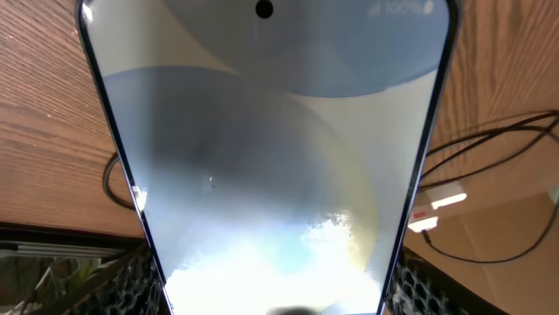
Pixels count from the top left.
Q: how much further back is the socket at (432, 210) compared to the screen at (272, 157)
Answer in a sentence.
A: Depth difference is 15.8 in.
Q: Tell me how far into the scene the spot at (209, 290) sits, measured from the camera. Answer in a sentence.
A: Its depth is about 3.6 in.
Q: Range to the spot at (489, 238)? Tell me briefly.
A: 30.1 in, roughly.
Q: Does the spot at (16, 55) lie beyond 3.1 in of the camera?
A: Yes
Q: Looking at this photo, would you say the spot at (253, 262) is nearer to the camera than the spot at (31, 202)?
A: Yes
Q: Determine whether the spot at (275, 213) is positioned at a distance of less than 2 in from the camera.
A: No
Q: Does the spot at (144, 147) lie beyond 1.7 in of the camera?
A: Yes
